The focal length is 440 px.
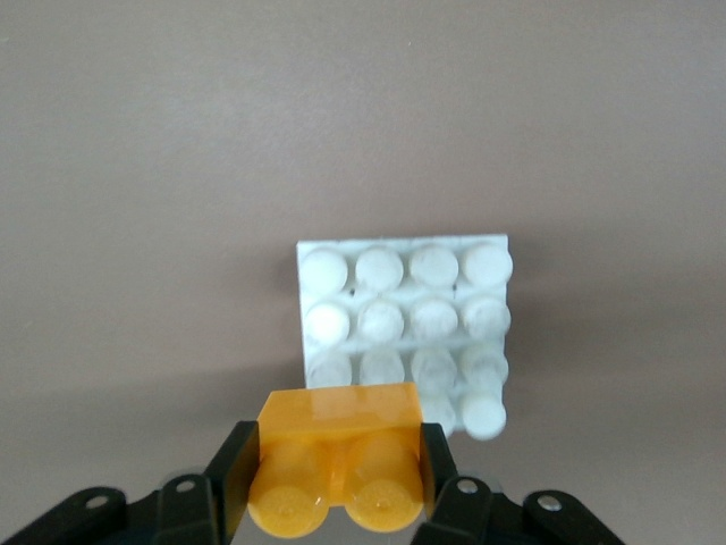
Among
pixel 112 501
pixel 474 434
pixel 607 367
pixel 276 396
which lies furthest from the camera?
pixel 607 367

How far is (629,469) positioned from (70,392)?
38.8 centimetres

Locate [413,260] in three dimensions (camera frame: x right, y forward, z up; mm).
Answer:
(27, 256, 10)

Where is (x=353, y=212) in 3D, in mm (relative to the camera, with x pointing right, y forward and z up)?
(-8, 267, 39)

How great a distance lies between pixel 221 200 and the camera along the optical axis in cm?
26.0

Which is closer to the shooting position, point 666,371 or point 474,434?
point 474,434

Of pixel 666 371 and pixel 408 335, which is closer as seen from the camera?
pixel 408 335

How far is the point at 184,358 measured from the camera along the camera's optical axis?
0.279 meters

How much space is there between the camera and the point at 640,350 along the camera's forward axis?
0.298 meters

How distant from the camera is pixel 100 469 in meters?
0.292

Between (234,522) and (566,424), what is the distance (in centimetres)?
25.2

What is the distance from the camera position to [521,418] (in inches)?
11.92

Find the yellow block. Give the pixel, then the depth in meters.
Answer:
[339, 454], 0.149 meters

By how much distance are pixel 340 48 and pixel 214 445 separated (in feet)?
0.858

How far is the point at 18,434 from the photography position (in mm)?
284

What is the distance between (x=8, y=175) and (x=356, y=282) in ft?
0.687

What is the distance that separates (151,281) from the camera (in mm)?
268

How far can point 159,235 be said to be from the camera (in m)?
0.263
